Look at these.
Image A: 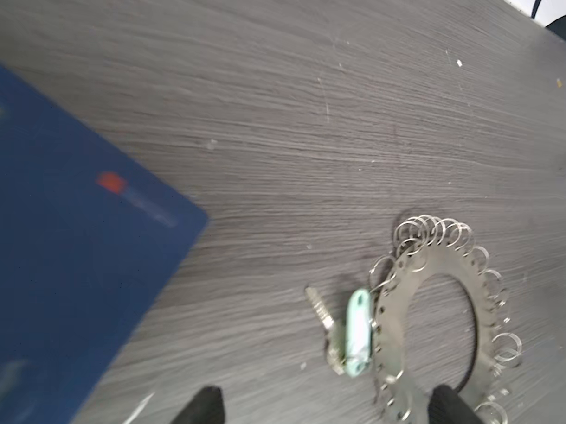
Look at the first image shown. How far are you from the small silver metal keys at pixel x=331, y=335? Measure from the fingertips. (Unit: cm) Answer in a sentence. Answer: The fingertips are 9.3 cm from the small silver metal keys at pixel x=331, y=335.
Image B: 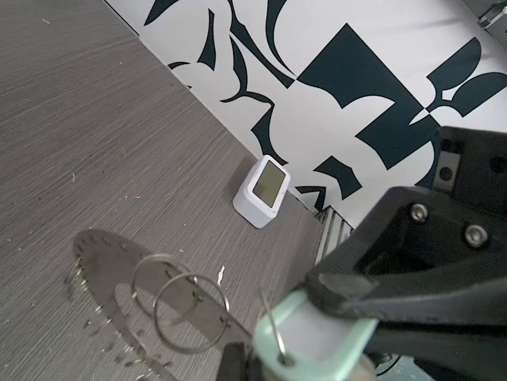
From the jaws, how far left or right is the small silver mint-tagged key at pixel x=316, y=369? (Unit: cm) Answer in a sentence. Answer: It's 1.8 cm to the right.
